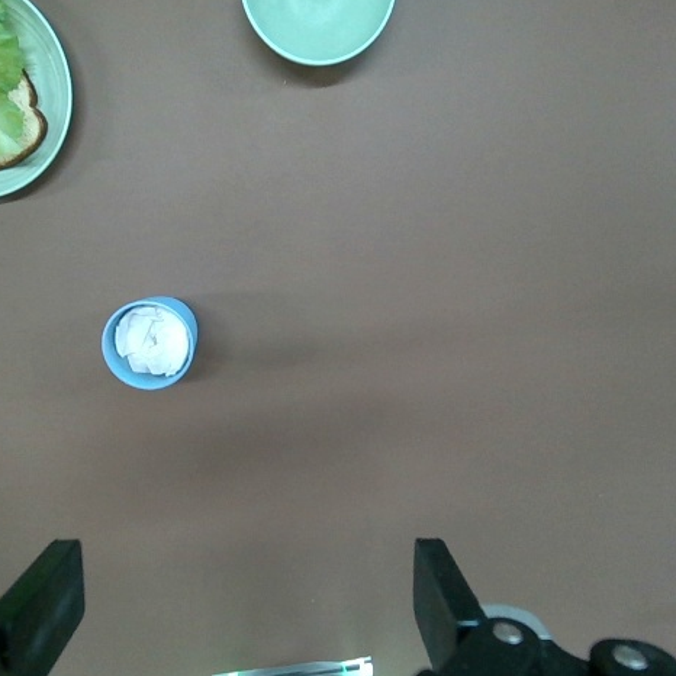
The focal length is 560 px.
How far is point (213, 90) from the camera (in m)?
0.539
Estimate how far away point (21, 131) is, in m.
0.511
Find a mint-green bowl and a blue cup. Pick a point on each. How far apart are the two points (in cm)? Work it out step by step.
Mint-green bowl: at (315, 23), depth ~ 51.5 cm
Blue cup: at (147, 382), depth ~ 49.9 cm
Offset in the image plane ~ 36.2 cm
Depth offset = 51.5 - 49.9 = 1.6 cm
Straight-line distance = sqrt(offset in the image plane**2 + depth offset**2) = sqrt(36.2**2 + 1.6**2) = 36.2 cm
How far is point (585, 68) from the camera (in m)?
0.545
